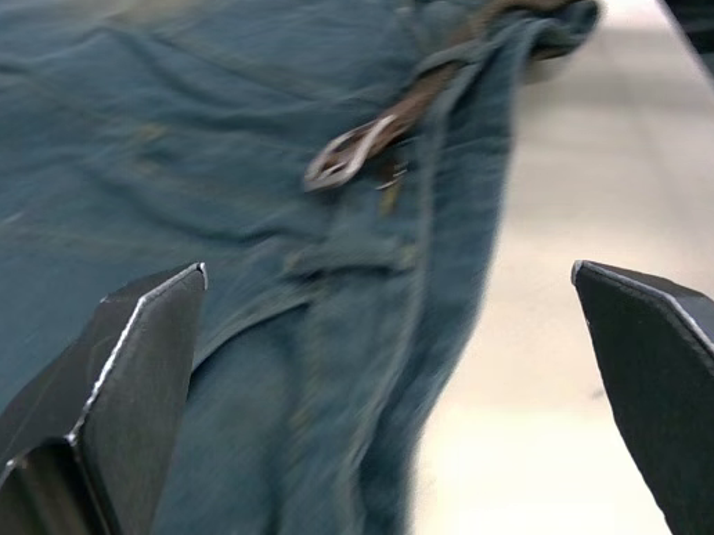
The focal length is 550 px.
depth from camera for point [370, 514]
17.6 cm
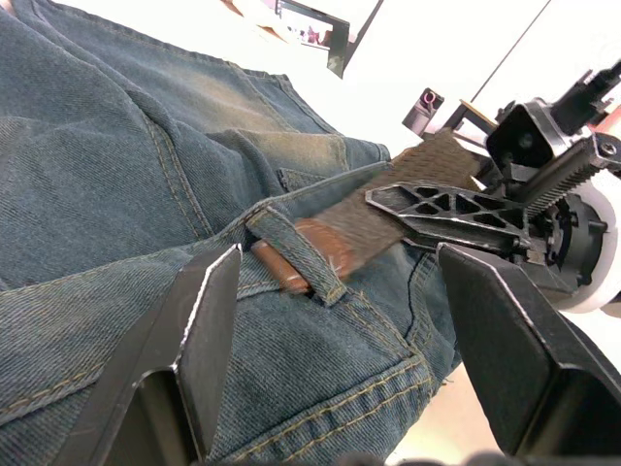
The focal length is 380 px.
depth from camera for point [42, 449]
8.9 cm
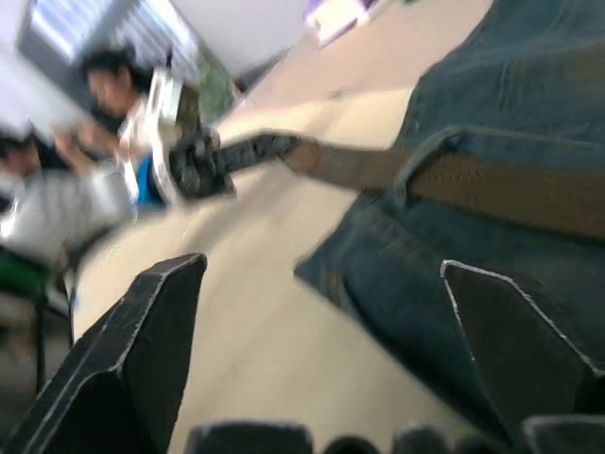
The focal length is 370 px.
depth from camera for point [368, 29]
52.3 cm
